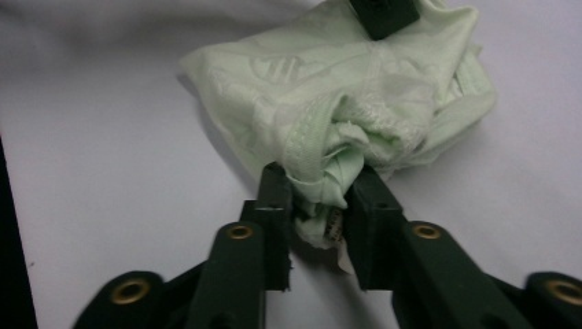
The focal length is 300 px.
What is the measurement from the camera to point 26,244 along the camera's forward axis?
0.10 metres

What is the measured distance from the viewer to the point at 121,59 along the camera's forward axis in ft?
0.51

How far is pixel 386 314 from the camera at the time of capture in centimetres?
9.4

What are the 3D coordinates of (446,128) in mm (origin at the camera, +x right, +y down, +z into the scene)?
(49, -11, 93)

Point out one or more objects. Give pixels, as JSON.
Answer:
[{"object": "garment", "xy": [330, 88]}]

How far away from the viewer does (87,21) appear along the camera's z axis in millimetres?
174

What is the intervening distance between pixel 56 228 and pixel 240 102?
81 millimetres

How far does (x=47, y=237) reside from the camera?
0.342 ft

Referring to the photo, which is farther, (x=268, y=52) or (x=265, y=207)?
(x=268, y=52)

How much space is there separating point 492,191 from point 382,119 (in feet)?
0.23

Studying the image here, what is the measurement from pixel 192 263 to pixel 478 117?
0.10 metres

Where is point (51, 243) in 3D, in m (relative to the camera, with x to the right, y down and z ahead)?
(-0.083, 0.028, 0.103)

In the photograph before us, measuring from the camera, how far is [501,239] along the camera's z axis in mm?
107

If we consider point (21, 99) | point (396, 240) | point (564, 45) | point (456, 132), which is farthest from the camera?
point (564, 45)

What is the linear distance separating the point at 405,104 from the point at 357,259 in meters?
0.04

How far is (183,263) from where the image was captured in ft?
0.32

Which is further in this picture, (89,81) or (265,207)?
(89,81)

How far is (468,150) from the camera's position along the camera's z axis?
12.8 centimetres
